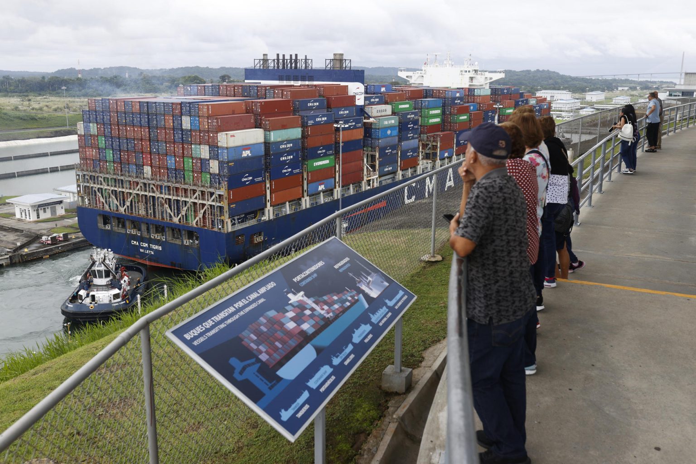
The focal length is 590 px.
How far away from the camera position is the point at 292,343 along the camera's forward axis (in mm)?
3006

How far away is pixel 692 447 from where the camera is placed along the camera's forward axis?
3.38 meters

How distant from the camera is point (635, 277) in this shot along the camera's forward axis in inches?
253

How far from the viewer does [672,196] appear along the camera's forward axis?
10492 millimetres

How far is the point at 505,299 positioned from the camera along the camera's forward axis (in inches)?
109

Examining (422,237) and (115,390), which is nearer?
(115,390)

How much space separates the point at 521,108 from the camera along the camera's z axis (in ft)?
14.4

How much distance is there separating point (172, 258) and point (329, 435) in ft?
84.9

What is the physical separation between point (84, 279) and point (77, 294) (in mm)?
916

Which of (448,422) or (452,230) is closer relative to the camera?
(448,422)

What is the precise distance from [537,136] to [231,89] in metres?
36.0

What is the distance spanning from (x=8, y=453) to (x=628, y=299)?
17.8 feet

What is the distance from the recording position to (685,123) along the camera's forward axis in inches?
1014

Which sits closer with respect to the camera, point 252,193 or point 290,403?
point 290,403

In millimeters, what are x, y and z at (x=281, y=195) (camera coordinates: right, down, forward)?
(-3172, -1721, 28156)

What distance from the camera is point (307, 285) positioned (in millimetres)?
3379

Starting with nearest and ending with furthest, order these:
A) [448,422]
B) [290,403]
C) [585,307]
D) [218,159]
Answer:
[448,422], [290,403], [585,307], [218,159]

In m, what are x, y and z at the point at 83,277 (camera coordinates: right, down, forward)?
(-11.55, 1.99, 25.73)

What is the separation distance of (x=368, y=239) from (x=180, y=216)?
861 inches

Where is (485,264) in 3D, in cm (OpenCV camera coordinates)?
(64, 15, 276)

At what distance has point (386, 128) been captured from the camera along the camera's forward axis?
3575 centimetres

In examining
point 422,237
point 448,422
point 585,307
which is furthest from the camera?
point 422,237

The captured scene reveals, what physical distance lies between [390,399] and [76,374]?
106 inches
